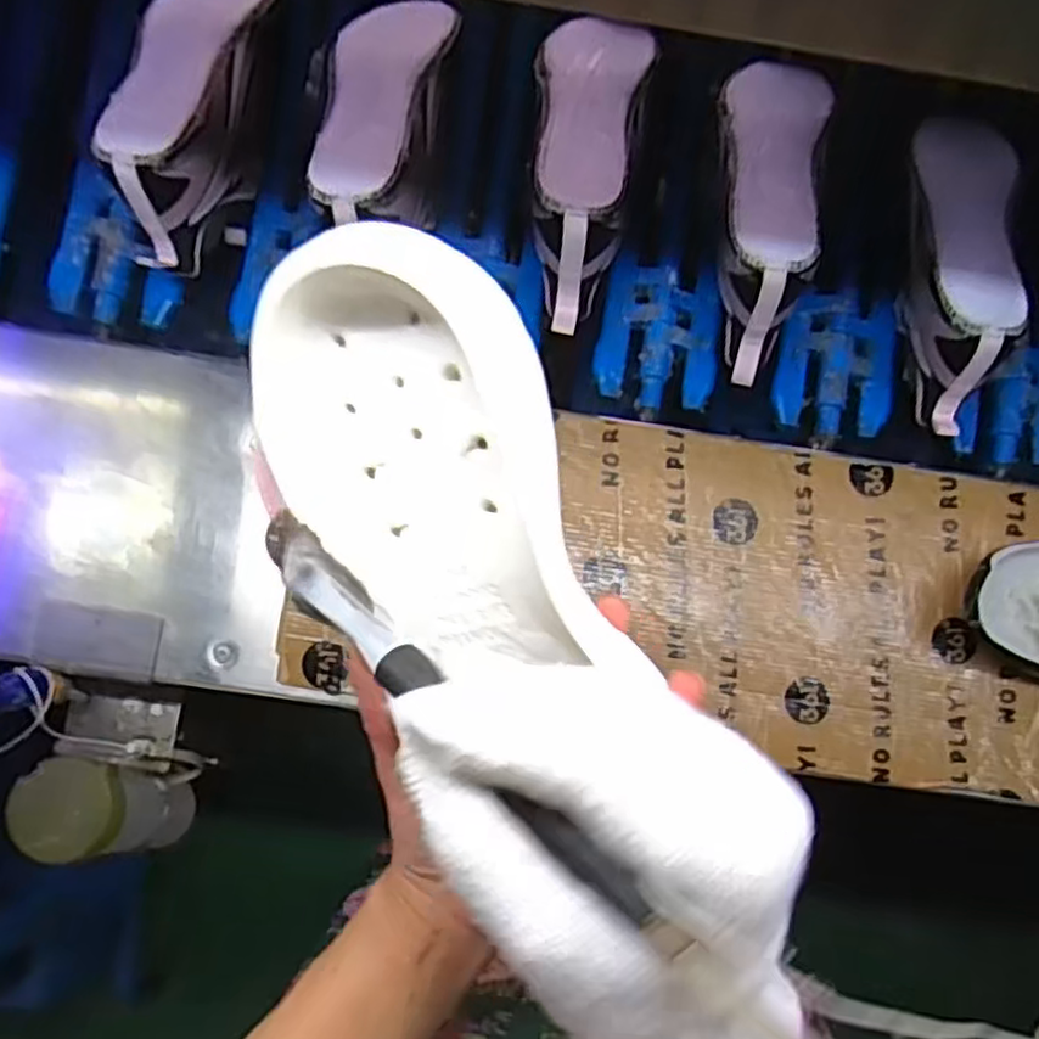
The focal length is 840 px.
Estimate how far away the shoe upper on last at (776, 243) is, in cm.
60.7
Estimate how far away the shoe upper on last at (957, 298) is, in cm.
59.3
